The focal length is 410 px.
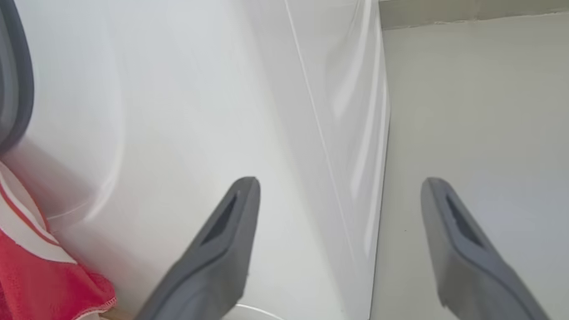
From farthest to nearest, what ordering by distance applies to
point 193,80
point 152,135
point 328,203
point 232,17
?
point 328,203 > point 152,135 > point 193,80 > point 232,17

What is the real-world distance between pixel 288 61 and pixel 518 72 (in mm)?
586

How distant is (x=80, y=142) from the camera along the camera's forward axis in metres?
0.266

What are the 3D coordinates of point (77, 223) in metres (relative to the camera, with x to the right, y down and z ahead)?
(-0.147, 0.044, 0.310)

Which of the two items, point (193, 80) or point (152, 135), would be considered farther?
point (152, 135)

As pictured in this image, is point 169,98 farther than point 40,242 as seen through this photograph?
No

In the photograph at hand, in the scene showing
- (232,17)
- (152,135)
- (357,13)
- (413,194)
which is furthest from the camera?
(413,194)

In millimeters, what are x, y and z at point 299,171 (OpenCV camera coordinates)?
(8, 6, 217)

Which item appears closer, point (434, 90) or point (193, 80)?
point (193, 80)

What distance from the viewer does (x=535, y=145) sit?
0.521 metres

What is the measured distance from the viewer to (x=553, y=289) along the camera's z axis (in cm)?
39.2

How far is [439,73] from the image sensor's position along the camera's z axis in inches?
26.92

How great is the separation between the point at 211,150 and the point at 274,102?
4.8 centimetres

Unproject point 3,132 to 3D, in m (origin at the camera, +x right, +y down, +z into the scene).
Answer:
(-0.181, -0.019, 0.277)

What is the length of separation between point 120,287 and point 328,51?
0.875ft

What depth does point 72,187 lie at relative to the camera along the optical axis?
306 millimetres

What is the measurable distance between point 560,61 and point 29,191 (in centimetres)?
74.1

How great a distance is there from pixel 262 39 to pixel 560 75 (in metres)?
0.627

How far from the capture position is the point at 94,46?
20.3cm

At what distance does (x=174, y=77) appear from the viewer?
186mm

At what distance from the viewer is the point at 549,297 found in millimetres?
389

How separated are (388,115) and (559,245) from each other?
278 mm

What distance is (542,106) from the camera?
22.21 inches
